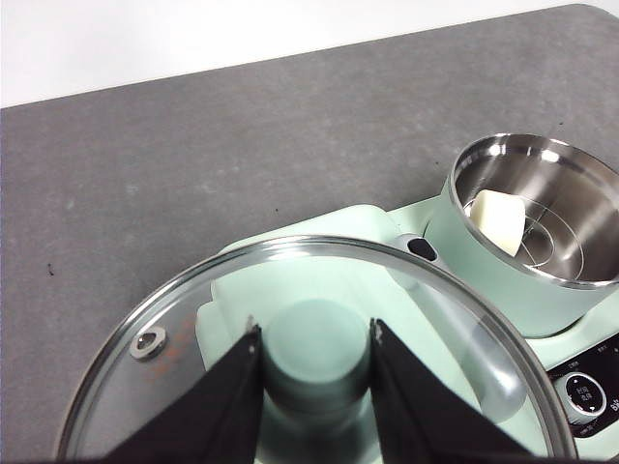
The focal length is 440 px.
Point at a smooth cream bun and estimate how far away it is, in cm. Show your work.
Location: (498, 220)
Edge pixels: (475, 197), (523, 232)
Size in the image = √((523 - 475)² + (232 - 197)²) = 59 px
Physical size ≈ 4.5 cm
Depth = focal length × physical size / size in the image = 440 × 4.5 / 59 = 33.6 cm
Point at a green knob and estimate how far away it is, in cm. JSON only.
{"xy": [314, 362], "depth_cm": 9.8}
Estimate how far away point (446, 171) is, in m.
0.56
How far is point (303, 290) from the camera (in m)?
0.20
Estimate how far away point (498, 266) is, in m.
0.32
